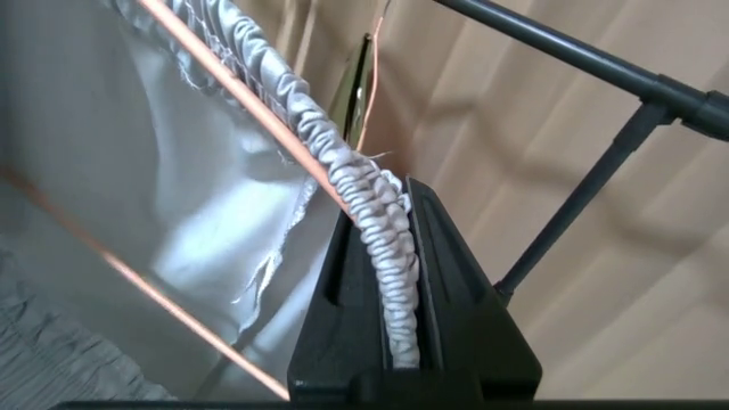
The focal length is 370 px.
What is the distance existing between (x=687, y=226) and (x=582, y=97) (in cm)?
23.8

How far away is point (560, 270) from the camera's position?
2.072 feet

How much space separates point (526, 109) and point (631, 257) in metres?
0.289

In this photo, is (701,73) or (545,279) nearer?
(701,73)

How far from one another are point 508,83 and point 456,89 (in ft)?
0.243

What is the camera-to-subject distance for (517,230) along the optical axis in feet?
2.052

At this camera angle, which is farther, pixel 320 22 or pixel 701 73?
pixel 320 22

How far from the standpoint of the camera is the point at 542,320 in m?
0.700

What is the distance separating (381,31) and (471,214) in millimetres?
331

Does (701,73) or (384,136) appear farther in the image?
(384,136)

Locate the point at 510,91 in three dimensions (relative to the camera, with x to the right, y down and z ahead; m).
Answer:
(0.208, -0.162, 0.517)

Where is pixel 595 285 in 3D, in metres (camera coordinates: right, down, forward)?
(0.391, 0.131, 0.618)

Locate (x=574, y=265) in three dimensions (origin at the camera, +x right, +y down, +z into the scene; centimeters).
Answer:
(35.5, 9.9, 61.7)

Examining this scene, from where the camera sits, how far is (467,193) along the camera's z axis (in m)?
0.624

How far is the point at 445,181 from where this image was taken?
0.635 m

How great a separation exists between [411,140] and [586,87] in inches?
10.26

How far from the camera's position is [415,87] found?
1.905ft

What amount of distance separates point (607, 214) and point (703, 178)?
11.8 cm

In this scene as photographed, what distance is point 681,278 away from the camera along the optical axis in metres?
0.550

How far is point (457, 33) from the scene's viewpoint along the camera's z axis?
51.4 cm

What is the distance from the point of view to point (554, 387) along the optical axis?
767 millimetres
